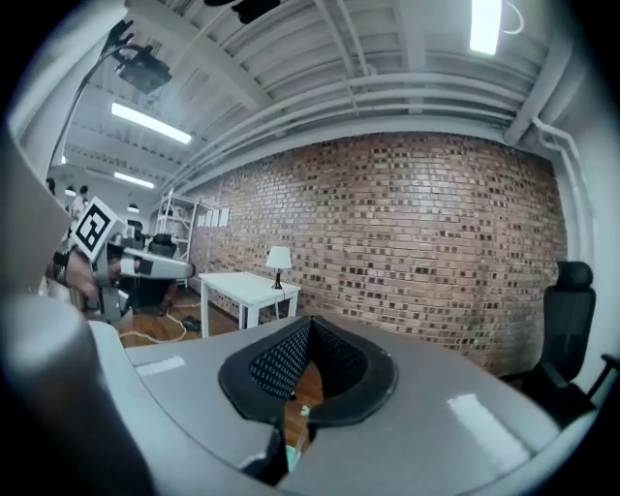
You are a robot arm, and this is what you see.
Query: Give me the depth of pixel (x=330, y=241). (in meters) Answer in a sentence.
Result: The z-distance from the camera to pixel (x=330, y=241) is 1.306m.
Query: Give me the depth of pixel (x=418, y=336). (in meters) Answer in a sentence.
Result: The z-distance from the camera to pixel (x=418, y=336) is 0.899m.
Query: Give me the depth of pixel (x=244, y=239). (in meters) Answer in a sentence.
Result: The z-distance from the camera to pixel (x=244, y=239) is 1.787m.
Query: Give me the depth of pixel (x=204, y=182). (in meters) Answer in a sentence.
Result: The z-distance from the camera to pixel (x=204, y=182) is 2.593m.
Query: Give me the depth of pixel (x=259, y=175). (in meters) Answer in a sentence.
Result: The z-distance from the camera to pixel (x=259, y=175) is 1.818m.
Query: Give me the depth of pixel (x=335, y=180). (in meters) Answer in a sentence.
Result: The z-distance from the camera to pixel (x=335, y=180) is 1.350m.
